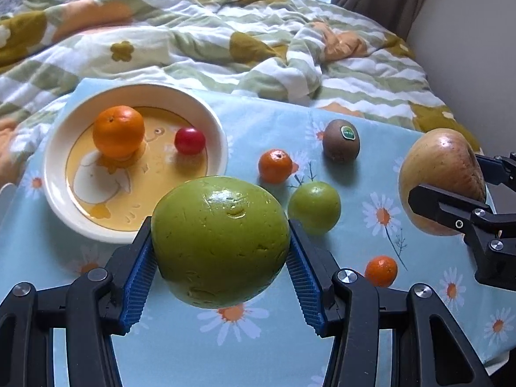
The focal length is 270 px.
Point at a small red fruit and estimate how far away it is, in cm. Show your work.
Pixel: (190, 140)
Edge pixels: (174, 141), (205, 141)
Apparent span = 205 - 174 = 31 px
Physical span ~ 3.3 cm
Depth = focal length * physical span / apparent span = 270 * 3.3 / 31 = 28.7 cm
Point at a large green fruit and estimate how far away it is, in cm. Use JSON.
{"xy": [221, 239], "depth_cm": 8.5}
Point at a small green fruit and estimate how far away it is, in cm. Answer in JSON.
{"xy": [314, 207], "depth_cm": 23.4}
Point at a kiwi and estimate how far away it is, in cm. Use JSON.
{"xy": [340, 140], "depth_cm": 30.2}
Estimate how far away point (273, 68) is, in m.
0.585
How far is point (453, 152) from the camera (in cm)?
11.8
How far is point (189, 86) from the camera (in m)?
0.597
